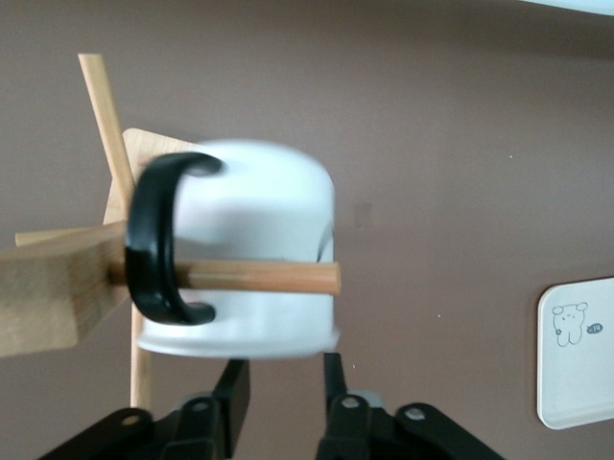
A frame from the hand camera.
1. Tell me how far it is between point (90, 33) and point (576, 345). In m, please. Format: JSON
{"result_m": 0.740}
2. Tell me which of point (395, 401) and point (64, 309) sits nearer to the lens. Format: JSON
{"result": "point (64, 309)"}
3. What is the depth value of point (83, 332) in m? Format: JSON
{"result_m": 0.104}
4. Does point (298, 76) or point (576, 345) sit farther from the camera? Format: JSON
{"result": "point (576, 345)"}
